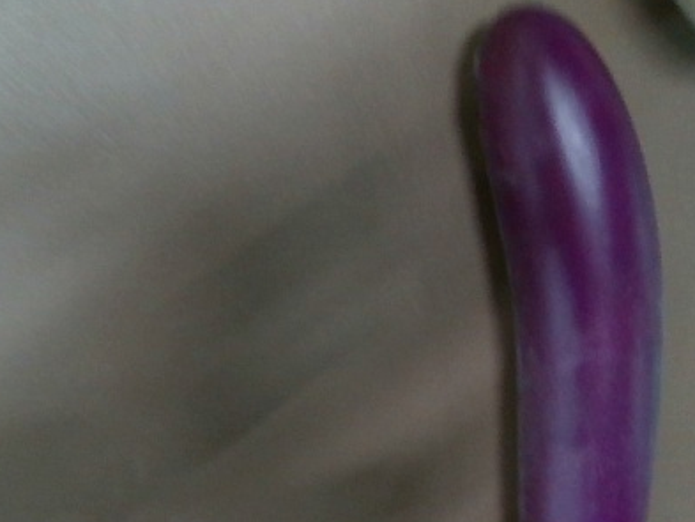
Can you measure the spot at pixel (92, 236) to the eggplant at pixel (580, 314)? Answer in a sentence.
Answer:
A straight line from the spot at pixel (92, 236) to the eggplant at pixel (580, 314) would be 5.0 inches long.
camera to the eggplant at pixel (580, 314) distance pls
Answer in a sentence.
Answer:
From where the picture was taken, the eggplant at pixel (580, 314) is about 7.1 inches away.
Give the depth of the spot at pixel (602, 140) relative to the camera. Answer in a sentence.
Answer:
The distance between the lens and the spot at pixel (602, 140) is 6.9 inches.
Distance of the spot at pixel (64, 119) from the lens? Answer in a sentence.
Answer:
The distance from the camera to the spot at pixel (64, 119) is 6.3 inches.
